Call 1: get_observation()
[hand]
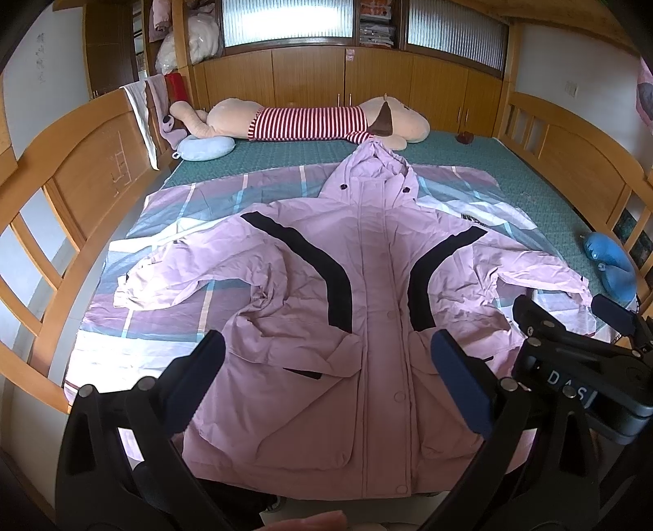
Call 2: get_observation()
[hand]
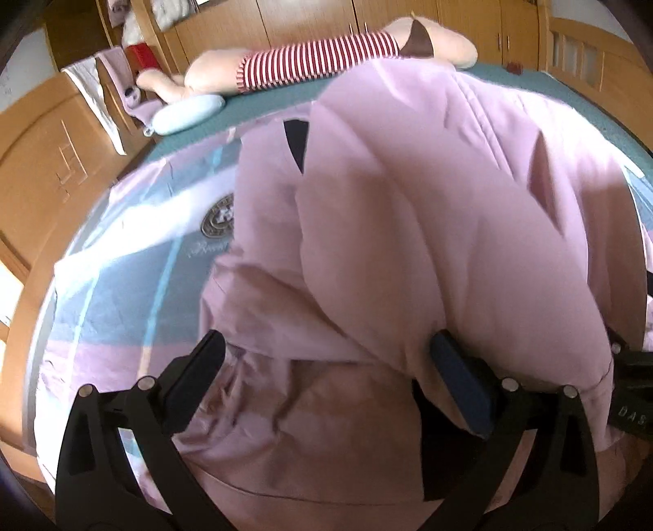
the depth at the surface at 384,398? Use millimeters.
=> 113 millimetres
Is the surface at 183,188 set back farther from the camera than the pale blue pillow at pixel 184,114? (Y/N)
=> N
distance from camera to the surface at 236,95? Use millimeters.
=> 771 millimetres
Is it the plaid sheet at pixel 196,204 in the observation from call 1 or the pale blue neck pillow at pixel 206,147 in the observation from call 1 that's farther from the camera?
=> the pale blue neck pillow
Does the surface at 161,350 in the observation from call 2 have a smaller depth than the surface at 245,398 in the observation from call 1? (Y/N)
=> Y
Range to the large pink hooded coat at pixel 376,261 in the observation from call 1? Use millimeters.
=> 505 millimetres
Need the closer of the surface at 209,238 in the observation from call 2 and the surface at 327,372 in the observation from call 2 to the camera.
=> the surface at 327,372 in the observation from call 2
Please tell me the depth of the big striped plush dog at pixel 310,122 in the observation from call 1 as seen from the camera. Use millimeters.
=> 966 millimetres
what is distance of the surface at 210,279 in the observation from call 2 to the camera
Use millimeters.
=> 170 millimetres
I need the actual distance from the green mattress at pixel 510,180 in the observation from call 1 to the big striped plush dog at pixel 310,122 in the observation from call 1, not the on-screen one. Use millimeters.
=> 930 millimetres
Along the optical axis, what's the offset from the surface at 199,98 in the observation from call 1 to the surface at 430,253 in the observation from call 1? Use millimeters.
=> -506 millimetres
